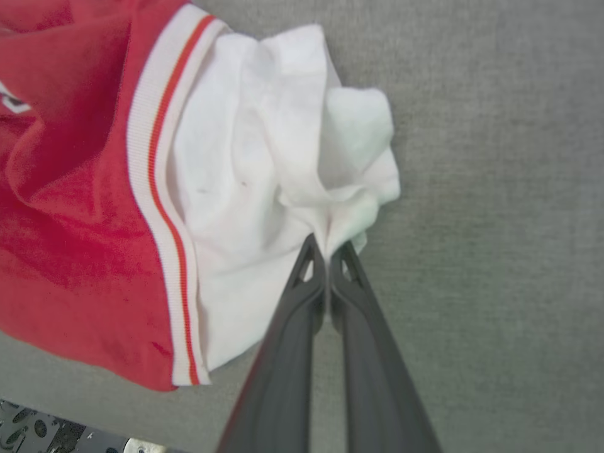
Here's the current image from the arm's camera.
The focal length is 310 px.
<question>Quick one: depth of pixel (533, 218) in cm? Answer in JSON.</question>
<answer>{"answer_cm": 10.4}</answer>
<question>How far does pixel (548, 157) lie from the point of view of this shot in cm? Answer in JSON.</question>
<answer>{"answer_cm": 10.2}</answer>
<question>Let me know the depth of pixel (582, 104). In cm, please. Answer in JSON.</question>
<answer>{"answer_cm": 9.9}</answer>
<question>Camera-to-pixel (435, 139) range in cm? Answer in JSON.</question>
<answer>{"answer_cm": 11.2}</answer>
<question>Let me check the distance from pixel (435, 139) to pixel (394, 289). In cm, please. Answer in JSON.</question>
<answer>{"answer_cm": 5.9}</answer>
